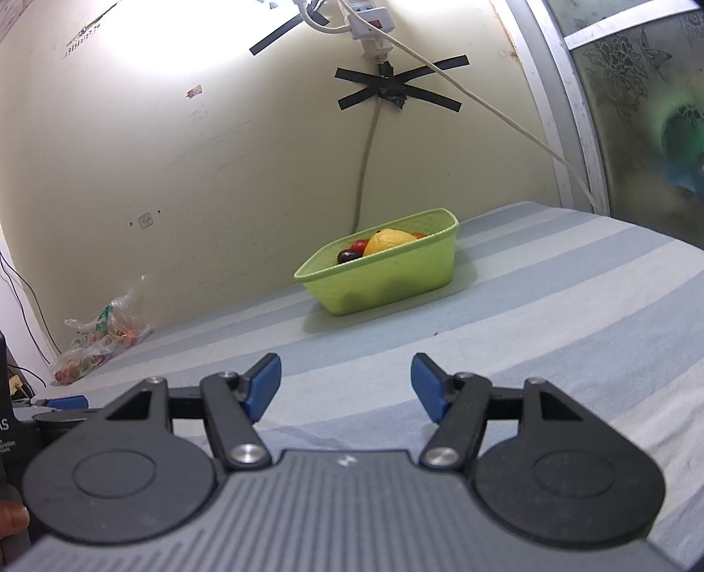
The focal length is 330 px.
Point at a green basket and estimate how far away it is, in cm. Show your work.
Location: (412, 269)
Opposite edges: (305, 287), (454, 242)
Apparent size = sqrt((454 - 305)^2 + (287 - 242)^2) = 156 px
Actual size: about 14.5 cm
Depth = focal length * actual size / apparent size = 330 * 14.5 / 156 = 30.7 cm
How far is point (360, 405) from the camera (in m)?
0.184
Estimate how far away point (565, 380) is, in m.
0.131
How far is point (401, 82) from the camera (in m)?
0.436
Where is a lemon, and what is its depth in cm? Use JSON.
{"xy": [385, 239], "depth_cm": 30.1}
